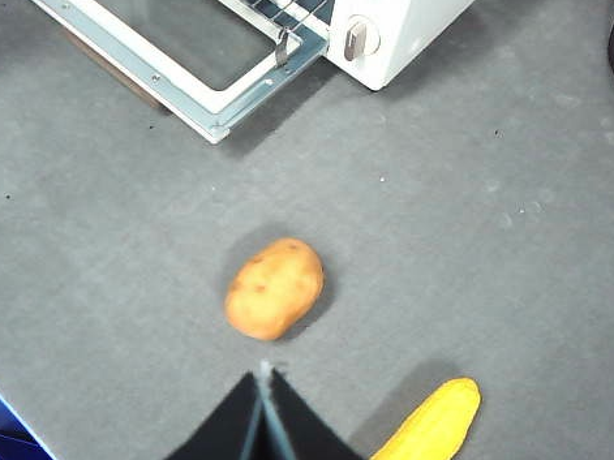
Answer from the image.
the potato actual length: 3 inches
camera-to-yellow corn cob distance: 16 inches
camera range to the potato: 18 inches
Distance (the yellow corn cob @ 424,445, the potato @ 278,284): 6 inches
